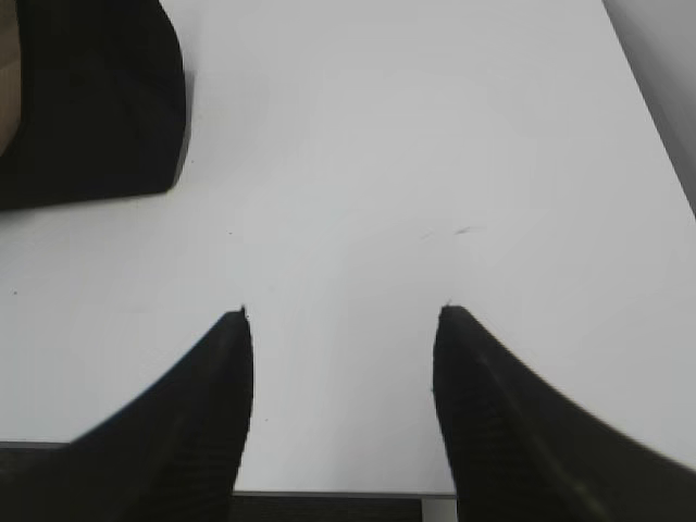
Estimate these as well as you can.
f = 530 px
the spot at <308, 41> to the spot at <54, 274> dist (mm) = 291
deeper object, the spot at <89, 266> vs the spot at <308, 41> = spot at <308, 41>
nearer of the spot at <47, 389> and the spot at <497, 183> = spot at <47, 389>
the spot at <89, 266> to the spot at <497, 183> straight line (mm) = 296
